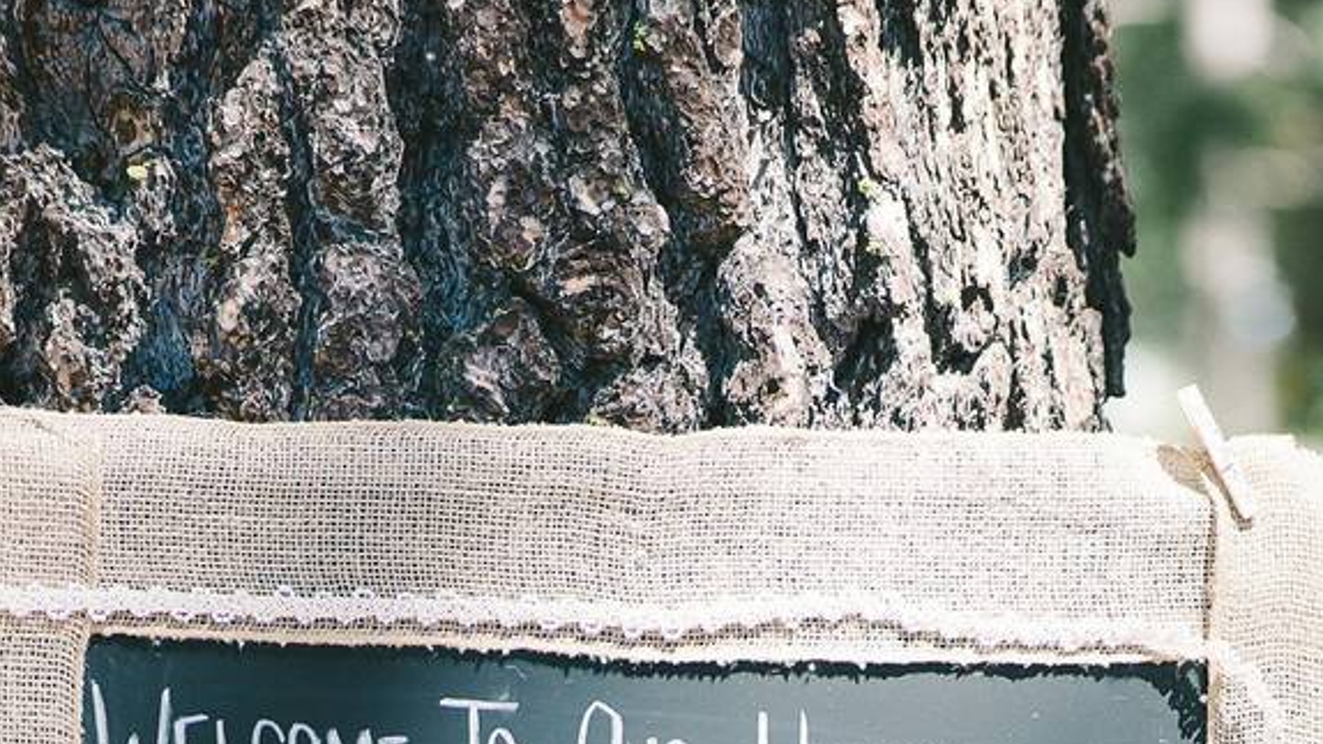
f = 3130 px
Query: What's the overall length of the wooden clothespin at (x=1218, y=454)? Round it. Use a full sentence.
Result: At its longest, the wooden clothespin at (x=1218, y=454) measures roughly 4 cm.
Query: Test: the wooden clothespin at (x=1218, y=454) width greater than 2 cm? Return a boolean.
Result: false
